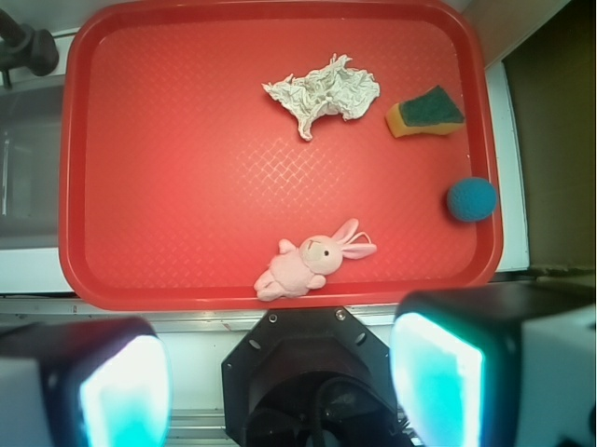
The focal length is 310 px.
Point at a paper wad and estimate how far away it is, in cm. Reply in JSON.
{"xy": [324, 90], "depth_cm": 27.0}
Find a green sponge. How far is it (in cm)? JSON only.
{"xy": [425, 113], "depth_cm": 27.0}
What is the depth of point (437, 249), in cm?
28.6
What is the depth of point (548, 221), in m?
0.28
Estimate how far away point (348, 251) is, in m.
0.27
